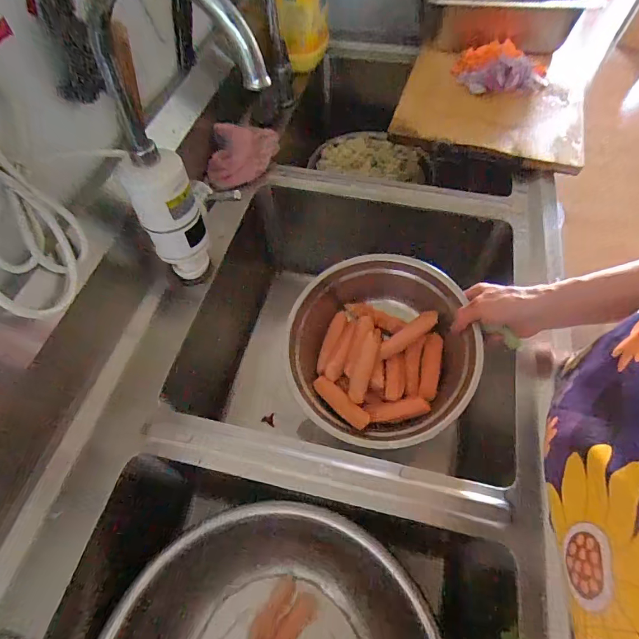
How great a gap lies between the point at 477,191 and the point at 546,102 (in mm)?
297

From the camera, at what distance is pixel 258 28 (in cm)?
77.0

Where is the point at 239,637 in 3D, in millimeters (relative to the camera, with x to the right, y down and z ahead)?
(-105, 418, 523)

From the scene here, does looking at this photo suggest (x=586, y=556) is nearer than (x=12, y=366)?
Yes

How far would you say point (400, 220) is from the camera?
657mm

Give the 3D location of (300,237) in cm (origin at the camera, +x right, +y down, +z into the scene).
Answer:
(-3.3, -14.5, 70.6)

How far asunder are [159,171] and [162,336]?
12.13 inches

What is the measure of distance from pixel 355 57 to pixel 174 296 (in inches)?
31.56

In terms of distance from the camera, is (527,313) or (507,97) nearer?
(527,313)

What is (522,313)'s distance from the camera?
17.96 inches

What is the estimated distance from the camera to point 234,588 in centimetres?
55.1

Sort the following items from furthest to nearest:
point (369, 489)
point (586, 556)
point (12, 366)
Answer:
1. point (12, 366)
2. point (369, 489)
3. point (586, 556)

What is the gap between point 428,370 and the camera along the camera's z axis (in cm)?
53.1

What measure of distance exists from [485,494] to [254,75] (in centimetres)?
44.4

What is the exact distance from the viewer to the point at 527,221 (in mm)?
613

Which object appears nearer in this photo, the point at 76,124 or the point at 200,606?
the point at 76,124

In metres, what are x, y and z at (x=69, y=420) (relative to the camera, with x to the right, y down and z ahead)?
(-0.371, 0.150, 0.592)

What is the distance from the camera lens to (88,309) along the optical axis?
58.4 centimetres

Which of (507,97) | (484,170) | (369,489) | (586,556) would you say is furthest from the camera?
(507,97)

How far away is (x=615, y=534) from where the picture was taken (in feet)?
0.721

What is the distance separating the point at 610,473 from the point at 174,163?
466mm

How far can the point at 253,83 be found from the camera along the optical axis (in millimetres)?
305

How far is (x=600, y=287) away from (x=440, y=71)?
2.217ft
